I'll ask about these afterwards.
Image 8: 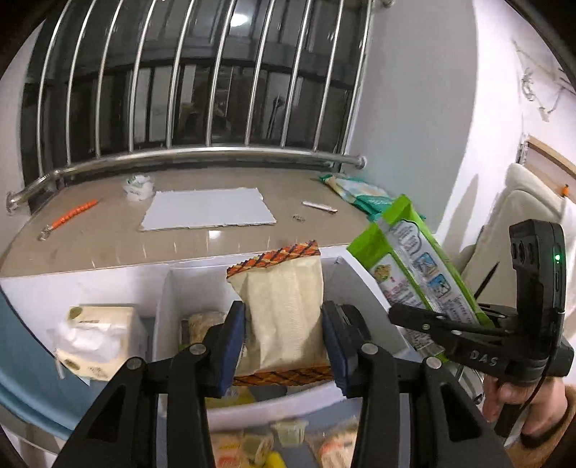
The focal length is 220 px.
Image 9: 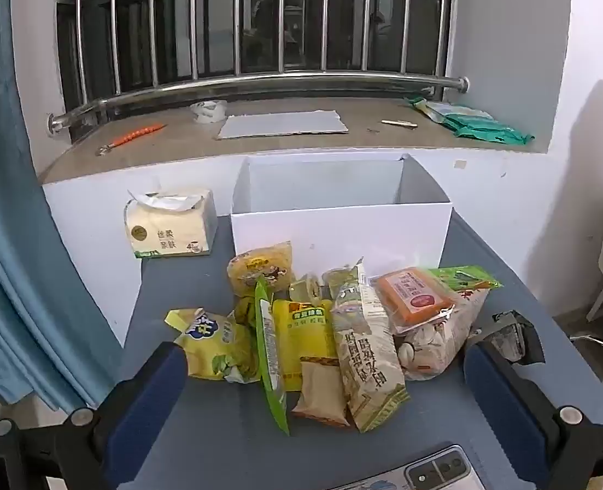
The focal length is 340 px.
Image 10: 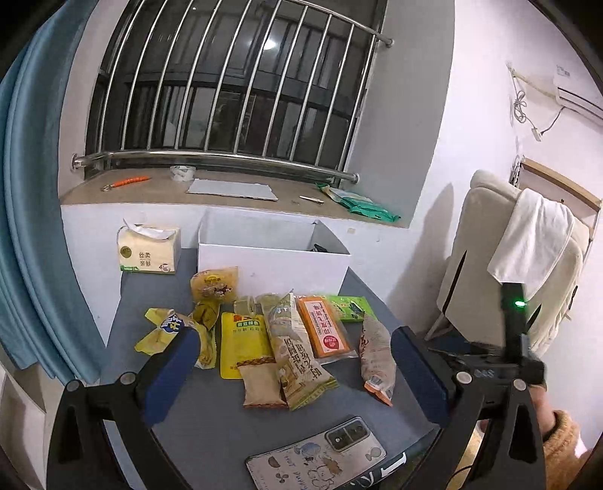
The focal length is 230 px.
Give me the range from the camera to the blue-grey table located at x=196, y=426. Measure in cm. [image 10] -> approximately 20.1 centimeters
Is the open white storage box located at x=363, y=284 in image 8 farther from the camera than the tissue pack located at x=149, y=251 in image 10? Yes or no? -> no
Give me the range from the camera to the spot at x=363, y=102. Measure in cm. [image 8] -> approximately 75.4 centimeters
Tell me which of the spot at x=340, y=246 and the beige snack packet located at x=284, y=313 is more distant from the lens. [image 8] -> the spot at x=340, y=246
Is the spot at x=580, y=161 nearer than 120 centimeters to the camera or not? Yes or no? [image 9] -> yes
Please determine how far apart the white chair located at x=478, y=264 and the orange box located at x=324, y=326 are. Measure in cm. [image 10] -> approximately 64.1 centimeters
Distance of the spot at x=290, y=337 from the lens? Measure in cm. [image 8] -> approximately 10.3 centimeters
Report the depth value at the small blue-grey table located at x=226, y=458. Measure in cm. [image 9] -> approximately 25.7 centimeters
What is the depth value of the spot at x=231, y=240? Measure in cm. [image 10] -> approximately 56.6 centimeters
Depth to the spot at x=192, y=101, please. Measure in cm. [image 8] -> approximately 55.0 centimeters
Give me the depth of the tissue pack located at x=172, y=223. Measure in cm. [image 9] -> approximately 48.3 centimeters
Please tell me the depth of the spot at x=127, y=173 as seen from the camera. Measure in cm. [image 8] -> approximately 61.9 centimeters
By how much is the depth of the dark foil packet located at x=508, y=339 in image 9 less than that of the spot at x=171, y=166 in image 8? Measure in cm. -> 40.4 centimeters
